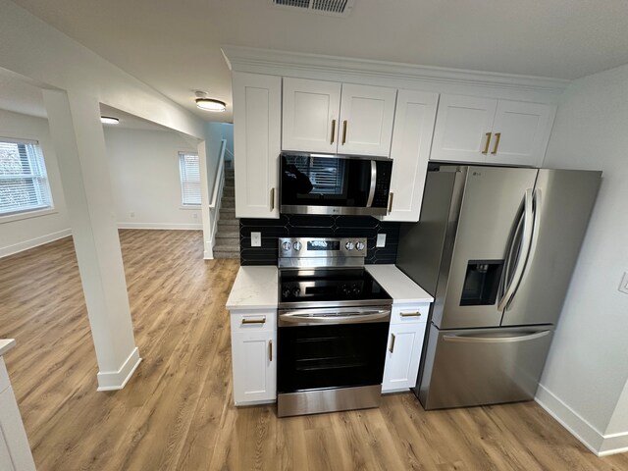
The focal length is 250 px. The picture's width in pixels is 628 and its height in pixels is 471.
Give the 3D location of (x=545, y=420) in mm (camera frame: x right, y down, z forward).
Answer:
(1757, 1407, 1910)

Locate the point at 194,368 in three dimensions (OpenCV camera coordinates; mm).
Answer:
(-1060, 1182, 2232)

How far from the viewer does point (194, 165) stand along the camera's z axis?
21.2ft

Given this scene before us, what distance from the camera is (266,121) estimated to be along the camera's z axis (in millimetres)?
1675

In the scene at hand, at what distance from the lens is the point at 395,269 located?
229 cm

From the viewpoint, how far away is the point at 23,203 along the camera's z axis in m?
4.75

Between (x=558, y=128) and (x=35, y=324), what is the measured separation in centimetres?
525

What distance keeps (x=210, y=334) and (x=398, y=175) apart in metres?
2.45

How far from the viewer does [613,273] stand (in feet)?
5.29

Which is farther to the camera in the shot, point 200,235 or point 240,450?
point 200,235

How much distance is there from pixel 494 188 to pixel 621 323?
3.81 ft

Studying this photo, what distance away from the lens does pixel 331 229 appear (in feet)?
7.23

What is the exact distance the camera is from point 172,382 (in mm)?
2086

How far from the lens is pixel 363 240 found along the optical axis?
2.23 meters

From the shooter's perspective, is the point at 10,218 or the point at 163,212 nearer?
the point at 10,218

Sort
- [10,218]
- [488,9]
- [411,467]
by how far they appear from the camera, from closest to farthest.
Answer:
[488,9] → [411,467] → [10,218]

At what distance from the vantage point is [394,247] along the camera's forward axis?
2.37 meters

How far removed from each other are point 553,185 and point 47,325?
15.5 ft

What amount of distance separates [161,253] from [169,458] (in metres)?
4.21

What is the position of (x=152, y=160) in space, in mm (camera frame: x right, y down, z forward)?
(-4027, -1873, 6266)

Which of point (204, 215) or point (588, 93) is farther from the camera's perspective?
point (204, 215)

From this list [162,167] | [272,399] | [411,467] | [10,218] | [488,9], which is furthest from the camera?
[162,167]

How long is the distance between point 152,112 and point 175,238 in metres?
4.00
